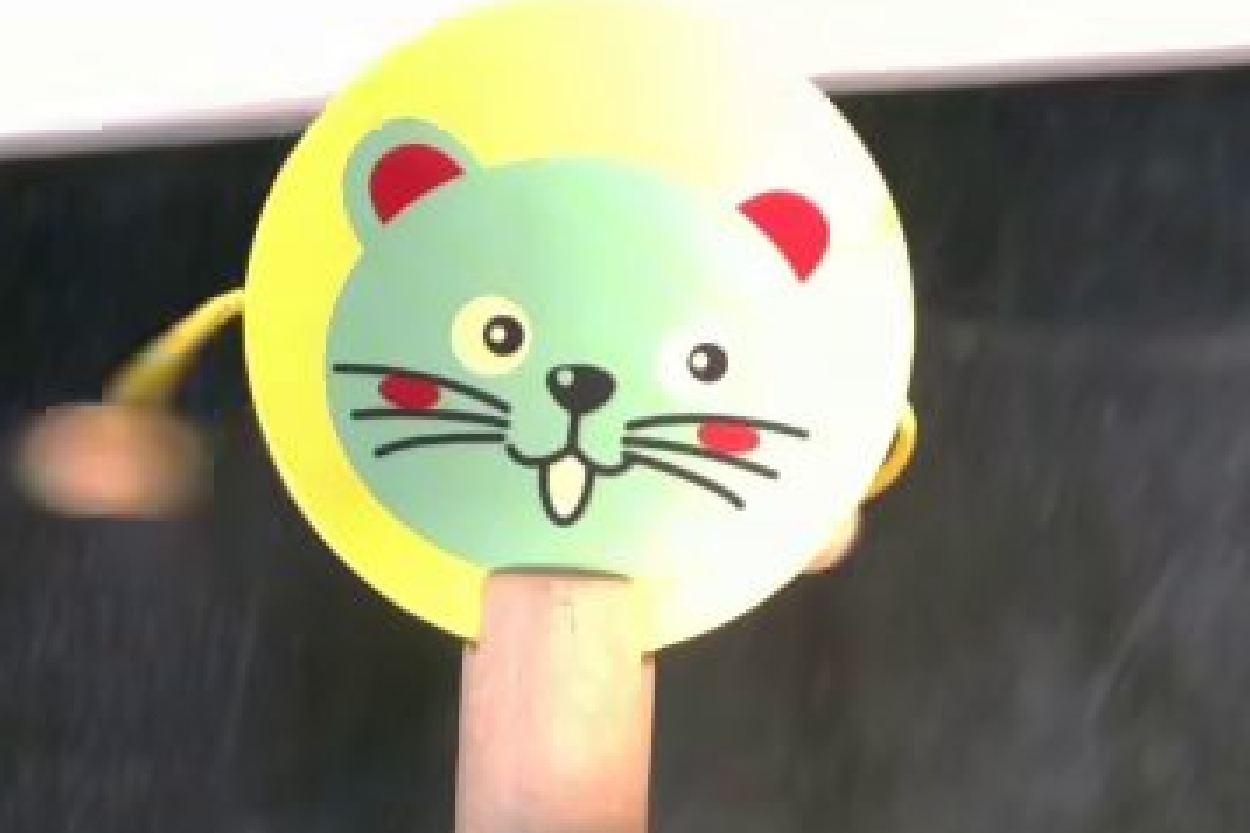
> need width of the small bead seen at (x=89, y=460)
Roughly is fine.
24 millimeters
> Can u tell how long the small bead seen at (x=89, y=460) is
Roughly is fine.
40 millimeters
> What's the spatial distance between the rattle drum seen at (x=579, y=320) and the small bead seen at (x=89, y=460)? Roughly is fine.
199 millimeters
